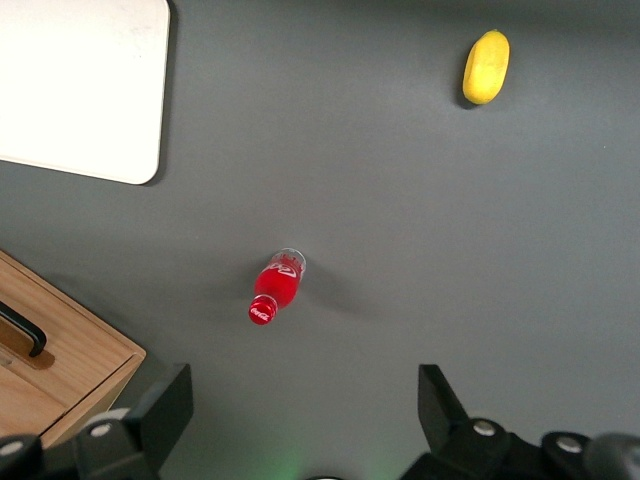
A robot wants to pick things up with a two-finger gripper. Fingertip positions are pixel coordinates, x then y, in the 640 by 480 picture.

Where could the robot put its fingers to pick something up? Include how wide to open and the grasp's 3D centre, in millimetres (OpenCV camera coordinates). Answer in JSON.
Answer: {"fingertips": [[458, 48], [505, 92]], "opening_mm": 86, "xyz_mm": [208, -224, 503]}

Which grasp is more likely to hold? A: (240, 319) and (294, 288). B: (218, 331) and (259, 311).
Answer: A

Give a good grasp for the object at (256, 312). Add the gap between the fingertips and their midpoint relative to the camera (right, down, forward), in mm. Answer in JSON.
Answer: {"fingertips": [[246, 293], [286, 313]], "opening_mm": 50, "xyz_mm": [-66, 72, 438]}

